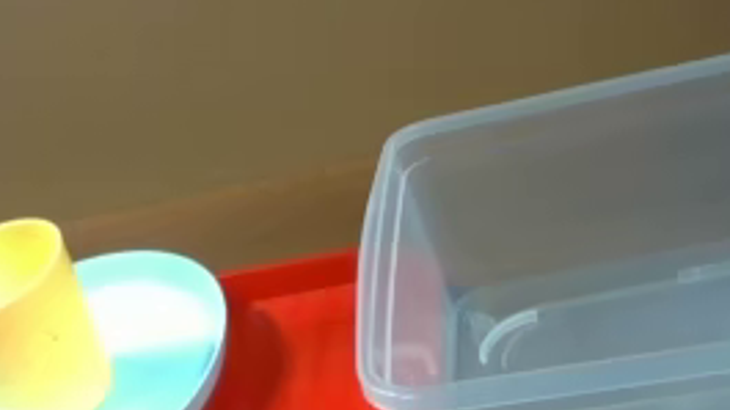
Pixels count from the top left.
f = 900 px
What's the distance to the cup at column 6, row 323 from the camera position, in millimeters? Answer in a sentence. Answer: Judging by eye, the cup at column 6, row 323 is 372 mm from the camera.
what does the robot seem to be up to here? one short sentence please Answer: it looks like it's sorting or clearing away dishes, maybe into the clear plastic bin.
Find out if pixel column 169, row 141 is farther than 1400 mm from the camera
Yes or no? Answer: no
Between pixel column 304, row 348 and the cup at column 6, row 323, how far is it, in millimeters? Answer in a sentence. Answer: The real-world distance between the cup at column 6, row 323 and pixel column 304, row 348 is approximately 141 mm.
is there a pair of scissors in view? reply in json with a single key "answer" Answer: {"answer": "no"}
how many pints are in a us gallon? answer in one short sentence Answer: there are 8 pints in a us gallon.
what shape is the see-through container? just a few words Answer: rectangular with rounded corners
